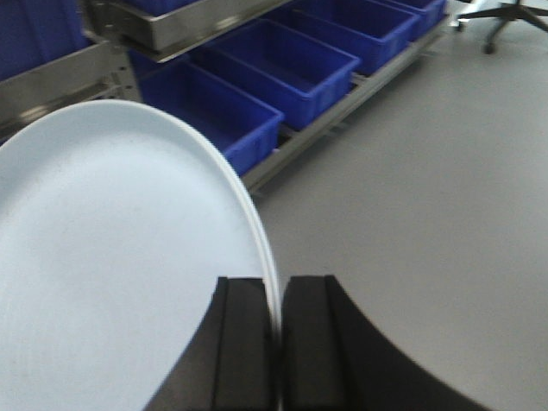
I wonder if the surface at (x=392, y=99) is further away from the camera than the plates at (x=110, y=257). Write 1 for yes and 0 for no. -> 1
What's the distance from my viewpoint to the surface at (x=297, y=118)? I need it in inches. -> Roughly 59.1 in.
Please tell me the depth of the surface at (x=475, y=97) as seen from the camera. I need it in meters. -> It's about 2.034 m away.
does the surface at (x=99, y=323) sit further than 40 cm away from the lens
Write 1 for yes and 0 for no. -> 0
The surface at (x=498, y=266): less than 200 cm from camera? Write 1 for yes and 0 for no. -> 1
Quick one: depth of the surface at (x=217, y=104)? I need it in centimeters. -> Around 150.8 cm.
